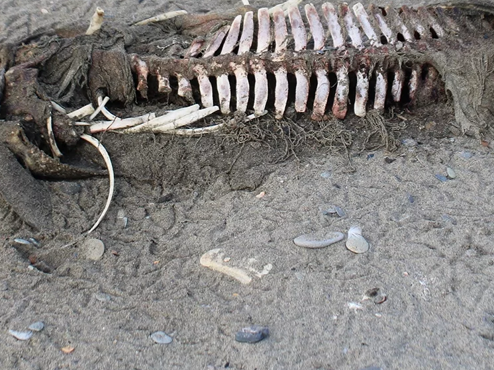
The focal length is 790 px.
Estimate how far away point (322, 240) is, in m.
2.844
